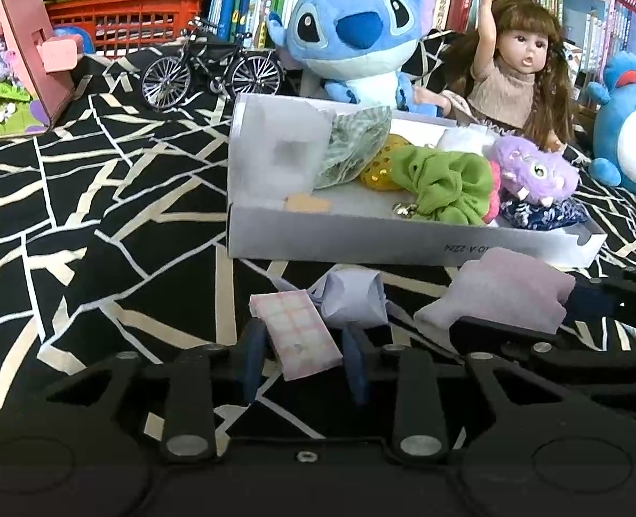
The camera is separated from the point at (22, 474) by 1.7 inches.
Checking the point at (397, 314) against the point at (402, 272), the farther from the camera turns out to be the point at (402, 272).
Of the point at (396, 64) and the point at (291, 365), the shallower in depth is the point at (291, 365).
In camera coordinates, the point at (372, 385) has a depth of 3.7 inches.
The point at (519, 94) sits 17.5 inches from the camera.
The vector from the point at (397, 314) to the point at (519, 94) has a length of 16.0 inches.
